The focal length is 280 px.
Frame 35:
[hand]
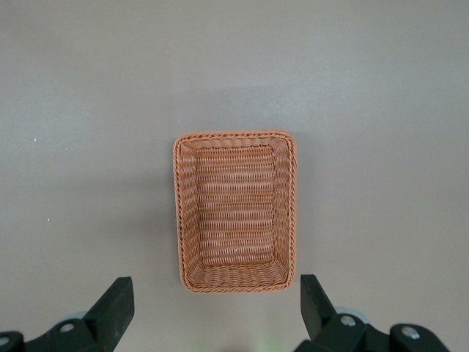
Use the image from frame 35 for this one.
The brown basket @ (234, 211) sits 630 millimetres from the camera.
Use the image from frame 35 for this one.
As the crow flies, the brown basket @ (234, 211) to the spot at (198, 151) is 152 millimetres.
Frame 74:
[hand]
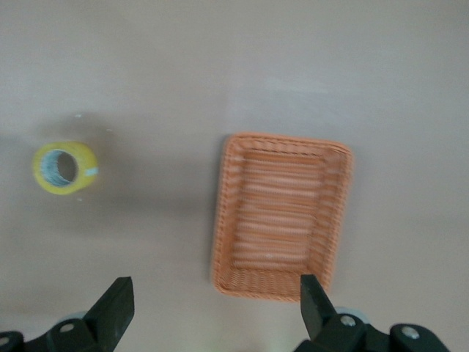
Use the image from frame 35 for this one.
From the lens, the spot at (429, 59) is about 574 millimetres away.
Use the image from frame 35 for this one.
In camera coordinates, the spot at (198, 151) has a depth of 608 millimetres.
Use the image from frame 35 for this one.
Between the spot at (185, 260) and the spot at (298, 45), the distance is 500 millimetres.
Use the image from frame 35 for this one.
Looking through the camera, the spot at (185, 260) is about 596 millimetres away.
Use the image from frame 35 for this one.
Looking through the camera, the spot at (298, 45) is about 574 millimetres away.
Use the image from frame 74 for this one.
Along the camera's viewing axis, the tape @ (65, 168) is 606 millimetres out.
